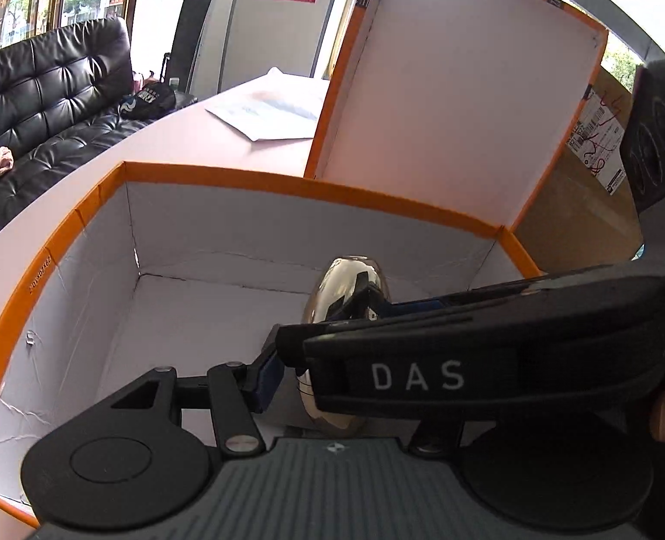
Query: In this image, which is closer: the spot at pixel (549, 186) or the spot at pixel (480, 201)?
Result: spot at pixel (480, 201)
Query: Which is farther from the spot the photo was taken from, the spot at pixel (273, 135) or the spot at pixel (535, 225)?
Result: spot at pixel (273, 135)
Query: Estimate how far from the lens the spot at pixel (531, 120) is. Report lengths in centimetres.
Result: 19.0
